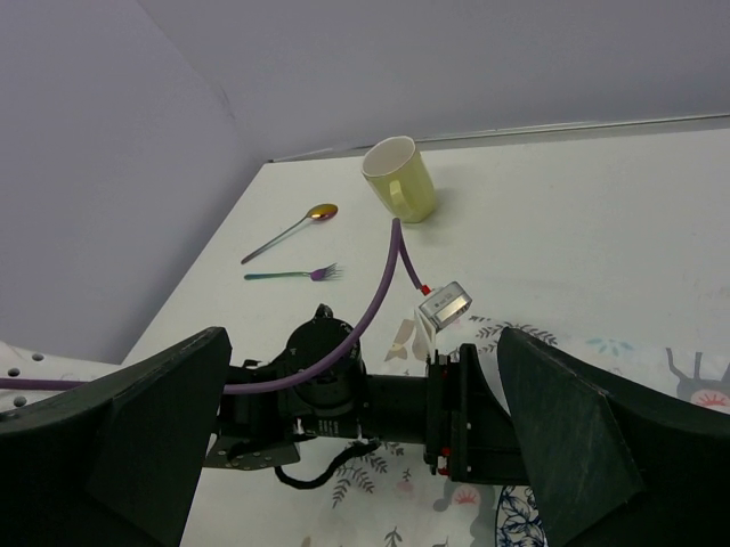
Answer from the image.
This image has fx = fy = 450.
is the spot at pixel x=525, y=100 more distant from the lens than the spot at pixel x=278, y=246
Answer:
No.
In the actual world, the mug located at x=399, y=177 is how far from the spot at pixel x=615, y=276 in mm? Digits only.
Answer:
282
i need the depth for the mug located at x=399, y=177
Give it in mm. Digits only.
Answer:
595
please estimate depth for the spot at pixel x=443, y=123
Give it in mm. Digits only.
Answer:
775
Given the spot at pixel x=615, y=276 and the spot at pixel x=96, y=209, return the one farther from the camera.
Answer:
spot at pixel x=96, y=209
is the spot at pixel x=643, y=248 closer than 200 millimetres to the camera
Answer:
No.
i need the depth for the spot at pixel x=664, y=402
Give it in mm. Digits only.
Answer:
81
